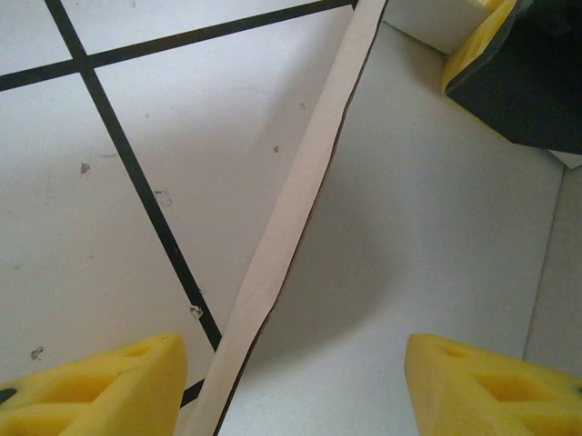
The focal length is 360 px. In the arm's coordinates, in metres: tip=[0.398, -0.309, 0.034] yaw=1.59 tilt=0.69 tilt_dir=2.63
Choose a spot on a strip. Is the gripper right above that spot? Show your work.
Strip: at (128, 163)
Going straight down, the gripper lands at: (266, 334)
Offset right in the image ≈ -0.043 m
Offset up in the image ≈ 0.052 m
Image right, in the arm's axes = (cos(yaw), sin(yaw)) = (cos(1.59), sin(1.59)) = (-0.019, 1.000)
Image up, in the arm's axes = (-sin(yaw), cos(yaw)) = (-1.000, -0.019)
Move = offset right × image right + offset up × image up = -0.043 × (-0.019, 1.000) + 0.052 × (-1.000, -0.019) = (-0.051, -0.044) m
Goal = tip + move = (0.398, -0.309) + (-0.051, -0.044) = (0.347, -0.353) m
Length of the move = √((-0.051)² + (-0.044)²) = 0.067 m
Lined up (within 0.02 m)? 0.067 ≥ 0.02, so no
